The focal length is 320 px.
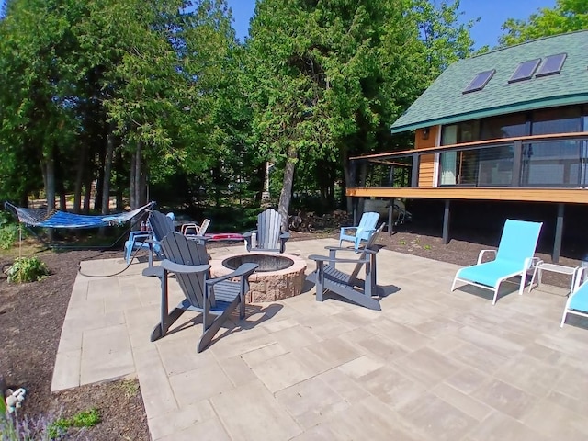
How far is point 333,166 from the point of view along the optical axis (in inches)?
599

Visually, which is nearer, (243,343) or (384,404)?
(384,404)

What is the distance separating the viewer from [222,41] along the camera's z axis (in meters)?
9.19

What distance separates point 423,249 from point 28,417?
7.40m

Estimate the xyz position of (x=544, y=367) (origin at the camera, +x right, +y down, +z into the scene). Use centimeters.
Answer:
(208, 121, 265)

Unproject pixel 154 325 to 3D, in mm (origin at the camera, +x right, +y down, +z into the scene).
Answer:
(-1447, 1094, 3322)

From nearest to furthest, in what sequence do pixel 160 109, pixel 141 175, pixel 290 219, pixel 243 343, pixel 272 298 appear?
pixel 243 343 → pixel 272 298 → pixel 160 109 → pixel 141 175 → pixel 290 219

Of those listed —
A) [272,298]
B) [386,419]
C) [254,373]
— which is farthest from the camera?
[272,298]

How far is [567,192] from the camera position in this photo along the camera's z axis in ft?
18.2

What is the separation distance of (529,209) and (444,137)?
3.12 m

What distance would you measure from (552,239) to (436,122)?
13.3ft

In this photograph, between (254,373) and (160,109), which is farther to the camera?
(160,109)

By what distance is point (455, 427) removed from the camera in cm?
194

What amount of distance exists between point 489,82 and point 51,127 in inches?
459

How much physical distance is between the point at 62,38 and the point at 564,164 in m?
11.4

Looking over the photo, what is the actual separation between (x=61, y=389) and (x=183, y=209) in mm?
10580

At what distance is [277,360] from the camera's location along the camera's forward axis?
2656 millimetres

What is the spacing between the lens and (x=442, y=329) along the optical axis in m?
3.31

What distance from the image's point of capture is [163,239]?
2844 millimetres

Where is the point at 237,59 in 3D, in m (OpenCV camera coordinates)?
(-1.96, -5.59, 11.07)

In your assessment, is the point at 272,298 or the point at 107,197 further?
the point at 107,197

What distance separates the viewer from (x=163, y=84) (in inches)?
314

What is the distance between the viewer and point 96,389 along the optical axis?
2.28 meters
